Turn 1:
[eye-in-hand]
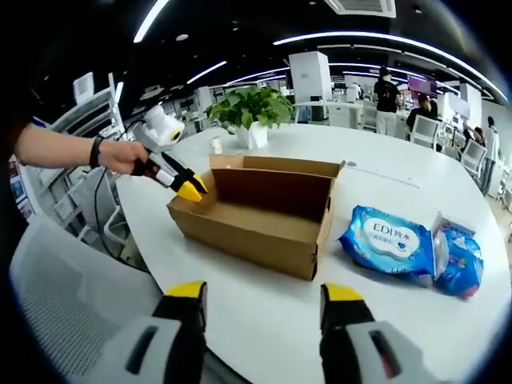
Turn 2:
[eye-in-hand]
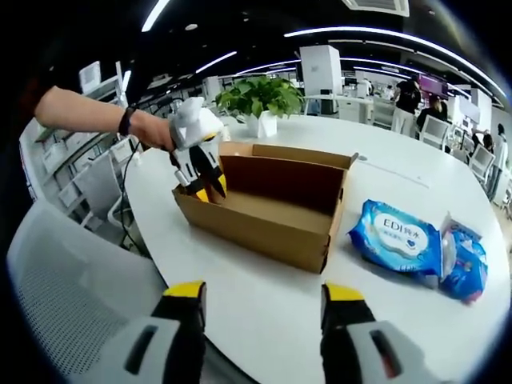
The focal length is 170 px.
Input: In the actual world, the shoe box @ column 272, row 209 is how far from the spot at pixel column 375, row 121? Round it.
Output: about 307 cm
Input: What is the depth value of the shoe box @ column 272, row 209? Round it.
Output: about 34 cm
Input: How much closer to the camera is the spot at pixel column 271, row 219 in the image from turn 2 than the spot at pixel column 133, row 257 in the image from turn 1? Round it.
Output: 67 cm
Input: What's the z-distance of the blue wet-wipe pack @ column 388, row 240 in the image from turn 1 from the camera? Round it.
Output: about 21 cm
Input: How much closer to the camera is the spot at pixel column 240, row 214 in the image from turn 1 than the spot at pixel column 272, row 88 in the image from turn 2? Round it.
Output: 20 cm
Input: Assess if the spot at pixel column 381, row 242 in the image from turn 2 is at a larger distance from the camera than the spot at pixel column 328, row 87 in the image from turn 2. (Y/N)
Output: N
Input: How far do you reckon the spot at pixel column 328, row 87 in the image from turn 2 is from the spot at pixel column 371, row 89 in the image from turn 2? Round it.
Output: about 160 cm
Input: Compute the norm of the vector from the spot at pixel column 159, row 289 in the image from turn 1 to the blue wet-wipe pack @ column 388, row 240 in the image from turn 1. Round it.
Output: about 41 cm
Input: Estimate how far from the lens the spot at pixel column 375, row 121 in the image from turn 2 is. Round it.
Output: about 220 cm
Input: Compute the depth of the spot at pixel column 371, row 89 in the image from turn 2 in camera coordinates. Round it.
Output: about 365 cm
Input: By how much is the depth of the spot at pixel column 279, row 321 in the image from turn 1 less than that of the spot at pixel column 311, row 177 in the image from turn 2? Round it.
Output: 12 cm
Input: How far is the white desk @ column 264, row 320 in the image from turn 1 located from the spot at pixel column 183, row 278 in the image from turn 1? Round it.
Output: about 16 cm
